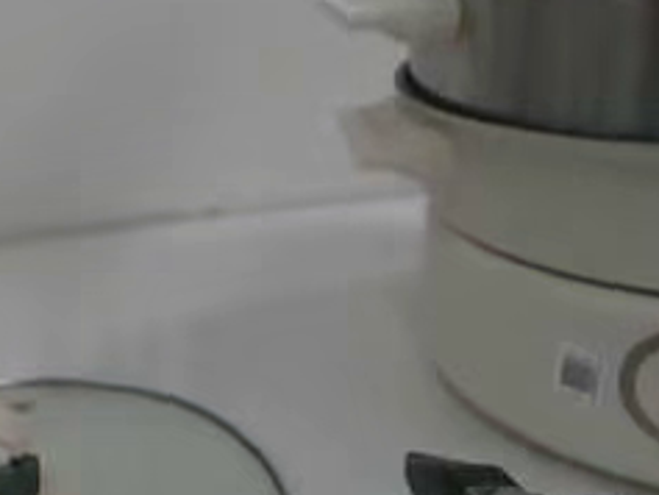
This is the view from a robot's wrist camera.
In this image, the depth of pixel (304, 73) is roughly 69.1cm.
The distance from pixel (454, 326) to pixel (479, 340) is 1.9cm.
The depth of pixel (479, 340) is 41.1cm.
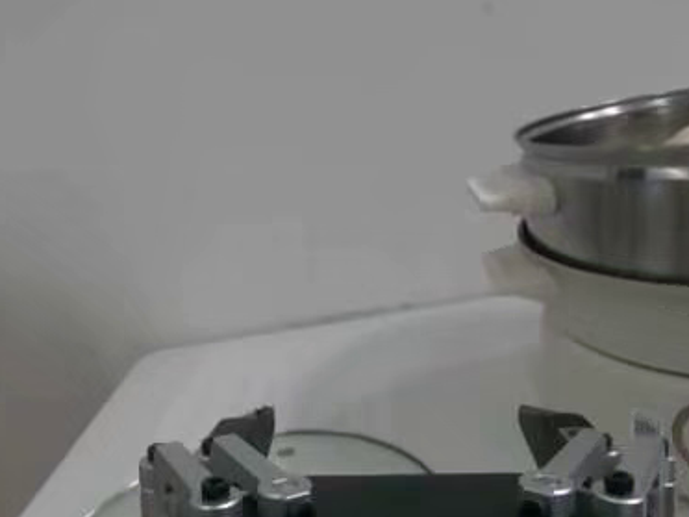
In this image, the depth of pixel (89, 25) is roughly 64.2cm.
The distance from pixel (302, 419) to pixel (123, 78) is 40.6cm.
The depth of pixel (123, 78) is 65.7cm.
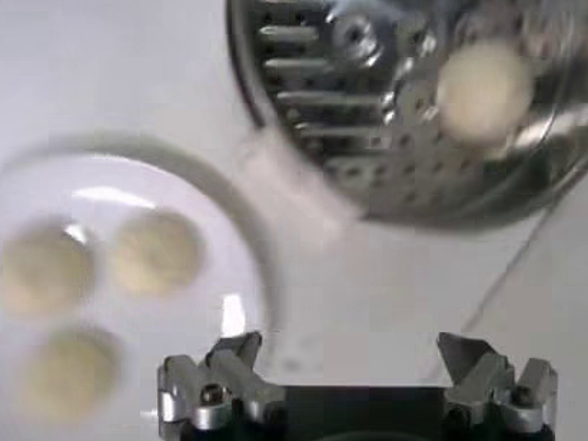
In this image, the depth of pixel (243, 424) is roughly 14.6cm.
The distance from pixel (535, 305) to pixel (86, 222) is 48.0cm.
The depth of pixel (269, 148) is 48.4cm.
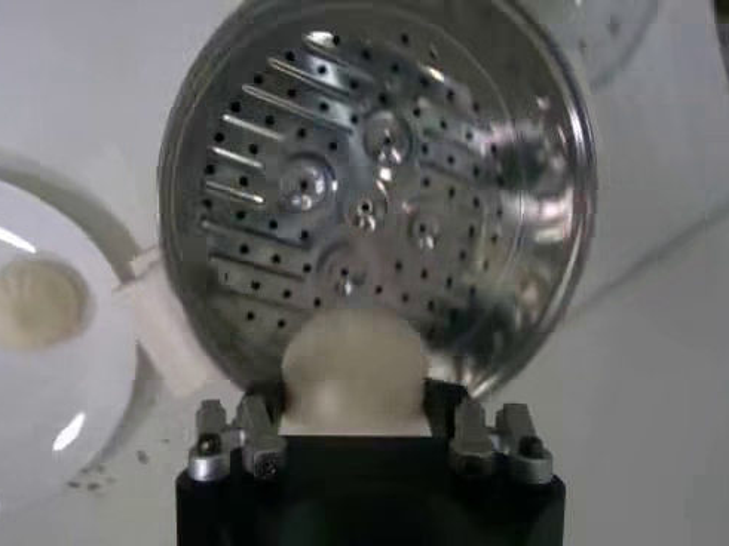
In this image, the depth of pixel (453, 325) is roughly 37.4cm.
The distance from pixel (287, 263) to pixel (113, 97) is 23.7cm.
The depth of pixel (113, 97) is 41.5cm.
